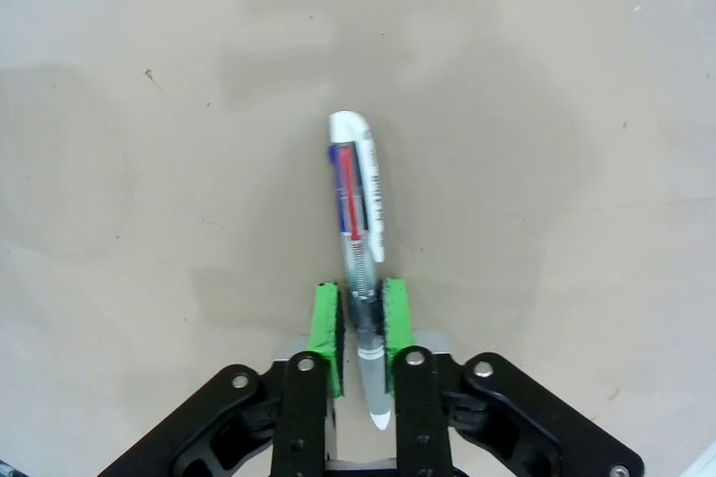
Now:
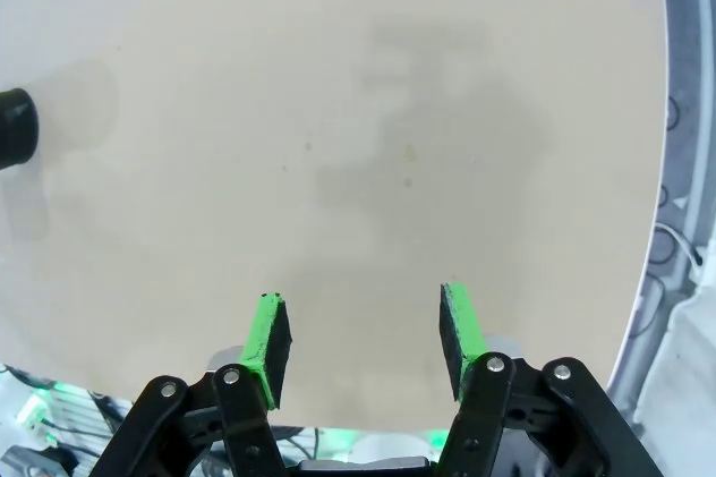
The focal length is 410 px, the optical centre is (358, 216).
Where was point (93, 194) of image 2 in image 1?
[67, 333]
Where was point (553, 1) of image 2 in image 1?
out of view
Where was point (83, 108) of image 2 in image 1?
[50, 179]
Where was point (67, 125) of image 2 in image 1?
[14, 197]
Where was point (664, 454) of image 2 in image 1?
out of view
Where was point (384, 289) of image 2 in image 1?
out of view
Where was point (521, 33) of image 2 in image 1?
out of view
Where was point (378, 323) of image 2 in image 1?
out of view
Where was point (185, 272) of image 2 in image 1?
hidden
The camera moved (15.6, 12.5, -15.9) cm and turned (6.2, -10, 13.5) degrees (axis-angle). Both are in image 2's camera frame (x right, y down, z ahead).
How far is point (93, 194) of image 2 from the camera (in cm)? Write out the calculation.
Same point in image 1: (67, 333)
Lens distortion: too large to triangulate
Depth: about 33.1 cm
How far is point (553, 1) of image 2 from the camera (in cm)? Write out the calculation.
Same point in image 1: out of view, so can't triangulate
Depth: about 25.7 cm
